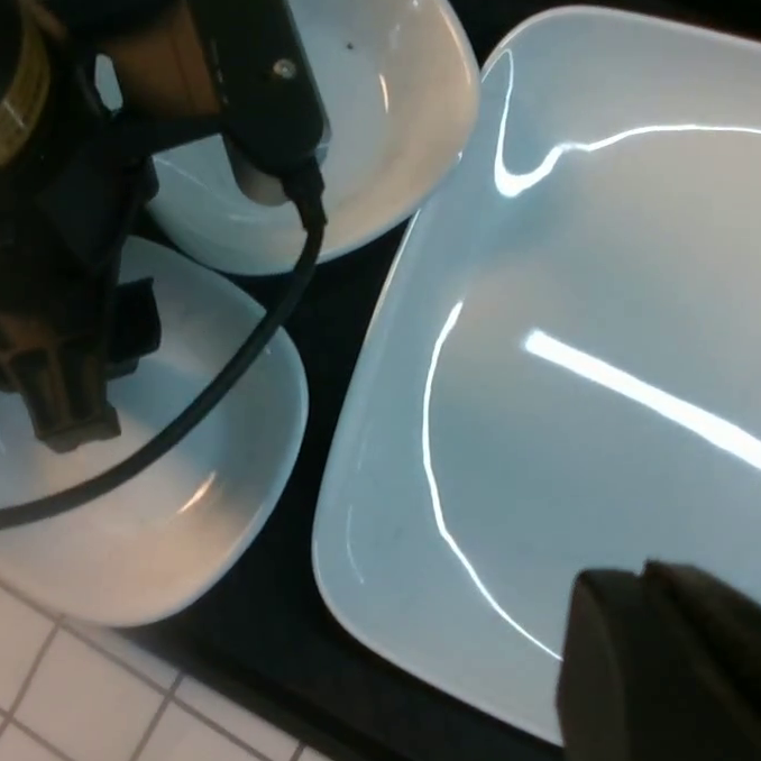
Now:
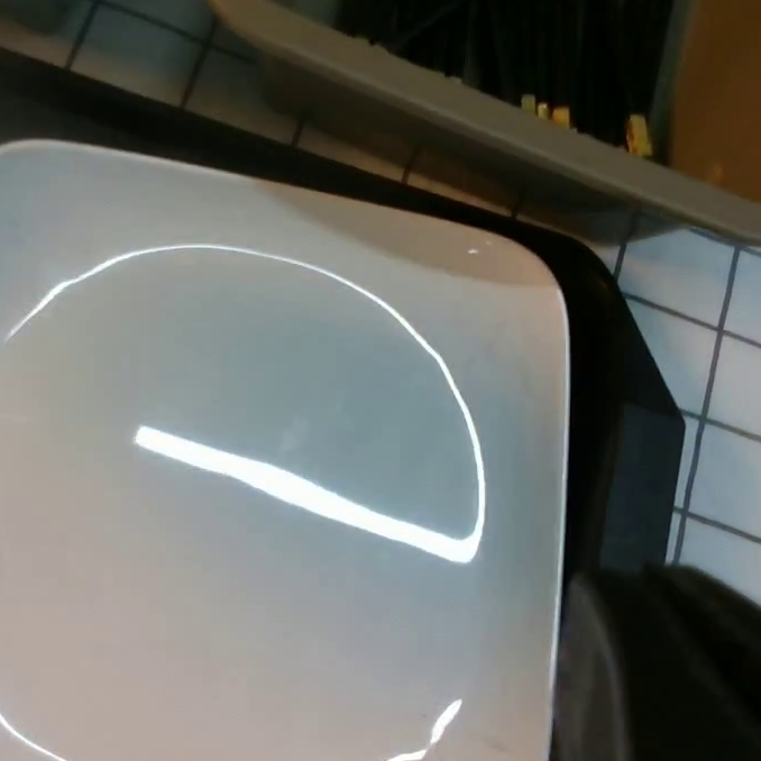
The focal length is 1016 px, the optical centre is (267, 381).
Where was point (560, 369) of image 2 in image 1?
out of view
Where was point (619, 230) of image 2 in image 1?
out of view
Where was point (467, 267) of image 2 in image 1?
out of view
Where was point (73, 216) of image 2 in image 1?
[606, 88]
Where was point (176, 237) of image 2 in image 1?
[717, 119]
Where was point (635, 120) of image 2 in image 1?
out of view
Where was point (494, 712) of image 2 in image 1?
out of view
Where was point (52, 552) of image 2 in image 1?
[538, 431]
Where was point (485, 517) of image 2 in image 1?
out of view
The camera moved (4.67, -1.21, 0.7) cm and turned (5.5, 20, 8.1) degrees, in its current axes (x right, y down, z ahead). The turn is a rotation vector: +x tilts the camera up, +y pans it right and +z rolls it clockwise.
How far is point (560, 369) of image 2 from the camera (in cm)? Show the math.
Same point in image 1: out of view, so can't triangulate
Depth ≈ 38.1 cm
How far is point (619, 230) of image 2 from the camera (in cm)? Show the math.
Same point in image 1: out of view, so can't triangulate
Depth ≈ 40.9 cm
